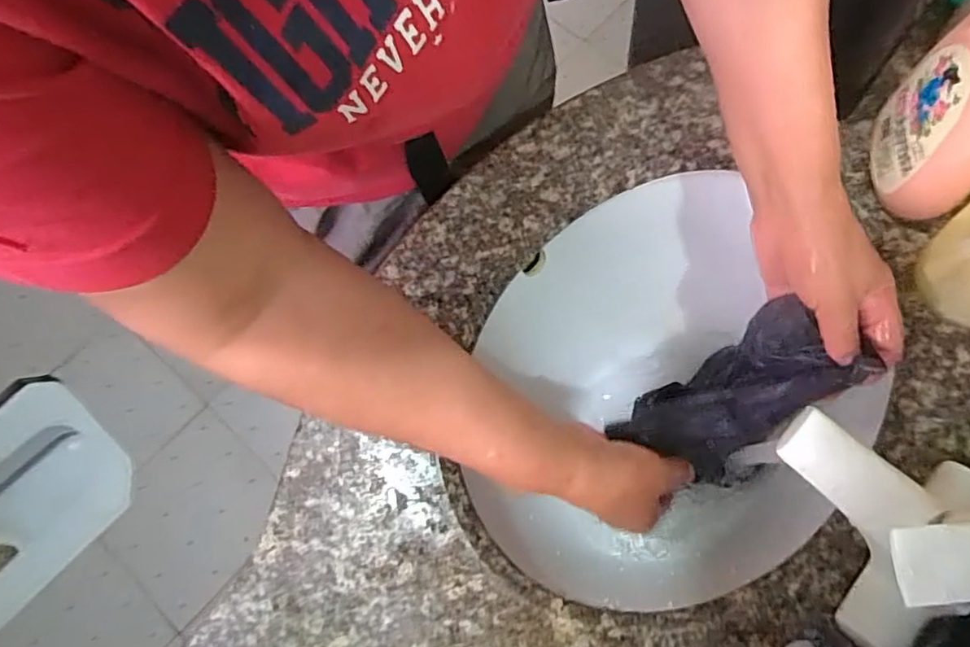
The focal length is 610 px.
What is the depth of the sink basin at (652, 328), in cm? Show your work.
Endpoints: (476, 513), (766, 295)
Actual span ≈ 30.7 cm
Span in pixels = √((766 − 476)² + (513 − 295)²) = 363 px
Depth = focal length × actual span / span in pixels = 610 × 30.7 / 363 = 51.6 cm
